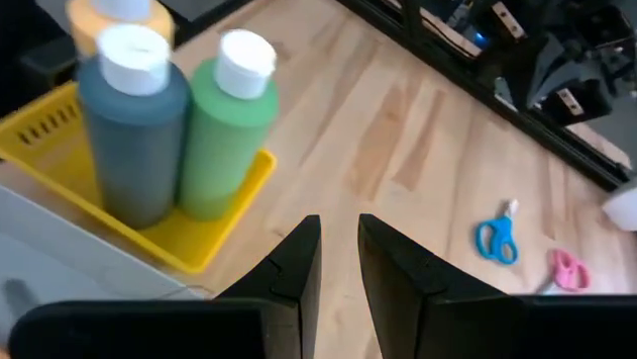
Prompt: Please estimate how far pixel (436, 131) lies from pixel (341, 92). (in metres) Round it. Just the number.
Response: 0.15

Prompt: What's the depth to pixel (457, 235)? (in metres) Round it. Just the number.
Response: 0.39

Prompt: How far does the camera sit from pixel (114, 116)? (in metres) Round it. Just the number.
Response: 0.15

